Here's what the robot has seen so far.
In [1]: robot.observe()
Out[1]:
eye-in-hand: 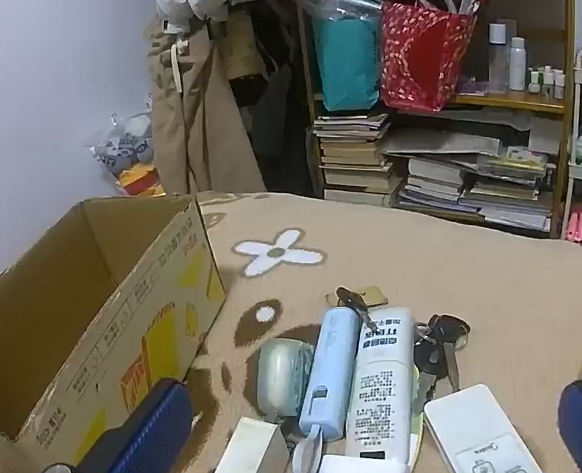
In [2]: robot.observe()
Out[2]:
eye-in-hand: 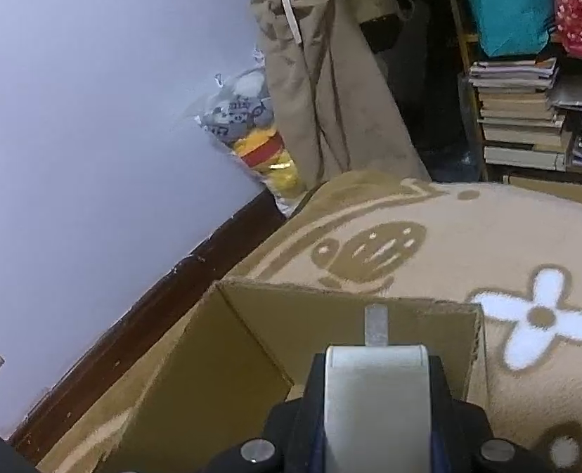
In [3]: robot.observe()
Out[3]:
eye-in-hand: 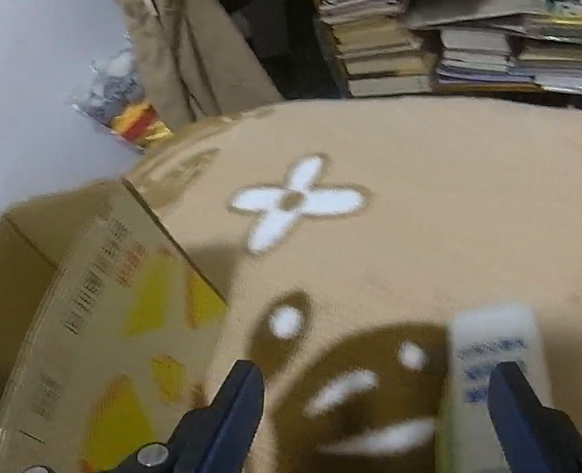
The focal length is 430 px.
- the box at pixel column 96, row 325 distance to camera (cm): 17.1
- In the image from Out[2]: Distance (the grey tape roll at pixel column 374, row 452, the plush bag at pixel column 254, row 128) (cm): 105.4
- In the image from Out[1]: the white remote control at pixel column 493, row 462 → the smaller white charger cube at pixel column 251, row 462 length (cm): 14.2
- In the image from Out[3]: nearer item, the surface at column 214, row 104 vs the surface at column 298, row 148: surface at column 298, row 148
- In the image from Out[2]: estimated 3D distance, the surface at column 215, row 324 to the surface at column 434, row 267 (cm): 19.5
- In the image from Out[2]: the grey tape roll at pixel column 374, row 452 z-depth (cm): 8.5
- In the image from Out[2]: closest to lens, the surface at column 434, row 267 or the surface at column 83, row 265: surface at column 434, row 267
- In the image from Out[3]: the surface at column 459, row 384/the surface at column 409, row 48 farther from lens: surface at column 409, row 48
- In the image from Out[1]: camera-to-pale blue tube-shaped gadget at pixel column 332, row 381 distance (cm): 28.5
